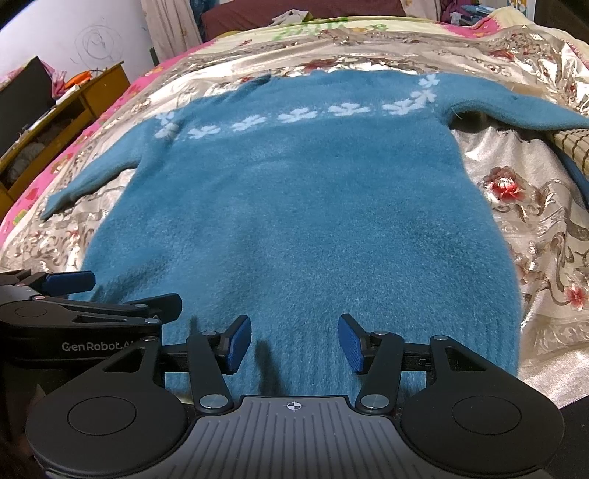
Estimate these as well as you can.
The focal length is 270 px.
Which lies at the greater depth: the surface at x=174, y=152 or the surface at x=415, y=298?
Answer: Of the surface at x=174, y=152 and the surface at x=415, y=298, the more distant from the viewpoint is the surface at x=174, y=152.
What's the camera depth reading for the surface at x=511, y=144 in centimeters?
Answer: The image puts the surface at x=511, y=144 at a depth of 23.6 cm.
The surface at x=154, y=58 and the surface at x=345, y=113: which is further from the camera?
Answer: Measured from the camera, the farther of the surface at x=154, y=58 and the surface at x=345, y=113 is the surface at x=154, y=58.
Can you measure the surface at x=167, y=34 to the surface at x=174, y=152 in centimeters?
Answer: The distance of the surface at x=167, y=34 from the surface at x=174, y=152 is about 223.7 cm.
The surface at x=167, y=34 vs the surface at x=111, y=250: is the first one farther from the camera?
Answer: Yes
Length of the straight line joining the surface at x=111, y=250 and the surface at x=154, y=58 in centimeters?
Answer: Measured in 3D, the distance from the surface at x=111, y=250 to the surface at x=154, y=58 is 252.8 cm.
